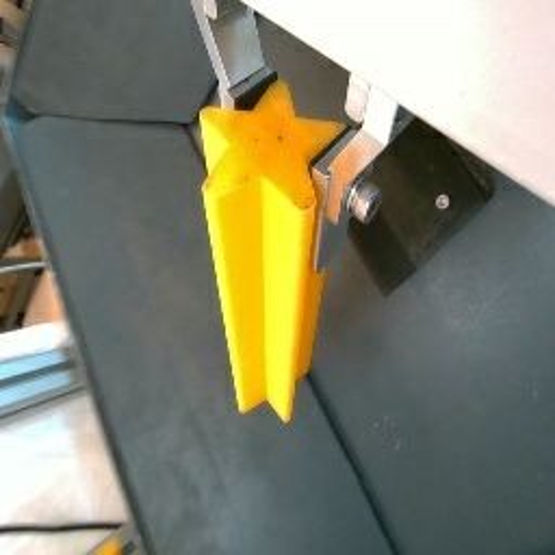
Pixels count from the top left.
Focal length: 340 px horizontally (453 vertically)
- More than 40 in between the camera and point (120, 523)?
A) No
B) Yes
- A)
- distance from camera to point (471, 412)?
A) 11.9 in
B) 6.5 in
- A)
- So is point (133, 300) further from the camera than 8 in, would you say?
A) No
B) Yes
- B)
- I'd like the distance from the camera to point (386, 209).
A) 4.2 in
B) 12.9 in
C) 7.4 in
- B)
- Please tell me the depth of point (142, 499) as seen from the camera.
A) 13.1 in
B) 19.2 in
- A)
- Quick one: point (189, 443) nearer the lens than point (434, 189)?
A) No
B) Yes
- A)
